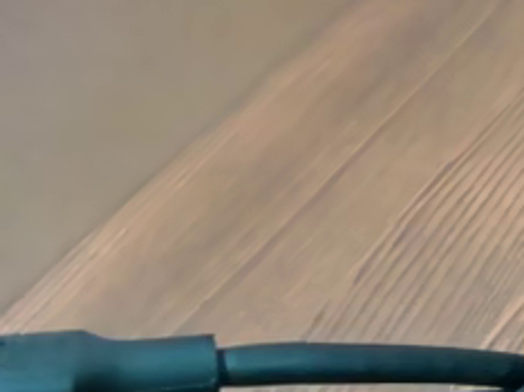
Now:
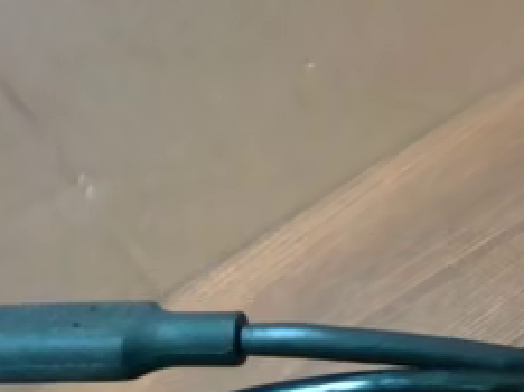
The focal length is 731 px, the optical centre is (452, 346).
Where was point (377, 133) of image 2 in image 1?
[82, 201]
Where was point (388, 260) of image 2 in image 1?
[120, 331]
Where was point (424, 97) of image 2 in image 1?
[125, 155]
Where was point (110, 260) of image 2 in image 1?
out of view
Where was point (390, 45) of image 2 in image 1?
[70, 110]
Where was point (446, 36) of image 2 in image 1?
[132, 90]
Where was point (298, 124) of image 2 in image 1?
out of view
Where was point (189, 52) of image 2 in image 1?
out of view
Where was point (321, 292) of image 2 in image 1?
hidden
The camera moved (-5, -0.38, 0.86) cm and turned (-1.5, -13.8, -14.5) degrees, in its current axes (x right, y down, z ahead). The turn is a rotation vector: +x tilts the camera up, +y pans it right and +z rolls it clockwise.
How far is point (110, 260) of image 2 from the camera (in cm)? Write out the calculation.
In image 1: out of view, so can't triangulate
Estimated depth ~ 56.8 cm
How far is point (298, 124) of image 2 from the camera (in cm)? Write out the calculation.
In image 1: out of view, so can't triangulate
Estimated depth ~ 59.8 cm
